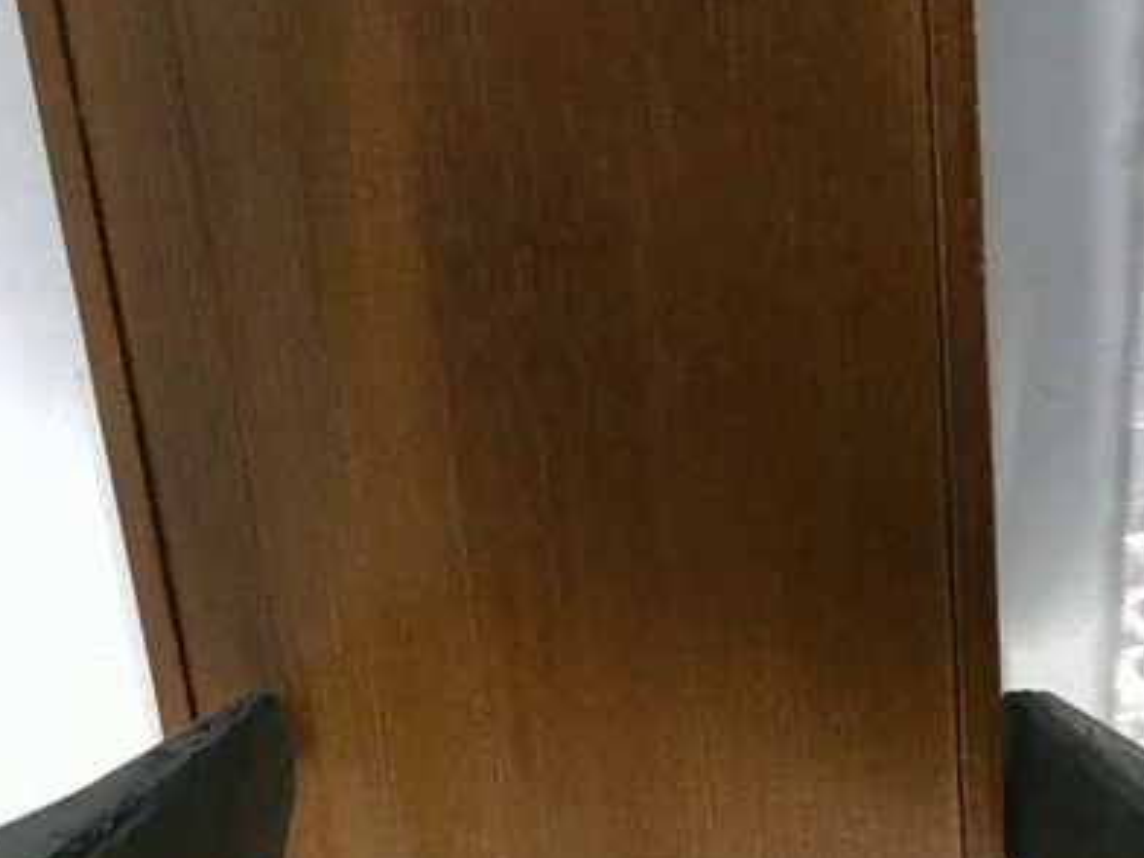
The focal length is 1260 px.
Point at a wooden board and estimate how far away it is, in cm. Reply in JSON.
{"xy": [512, 135], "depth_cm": 13.0}
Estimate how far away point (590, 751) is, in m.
0.143
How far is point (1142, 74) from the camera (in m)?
0.141
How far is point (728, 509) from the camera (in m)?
0.136
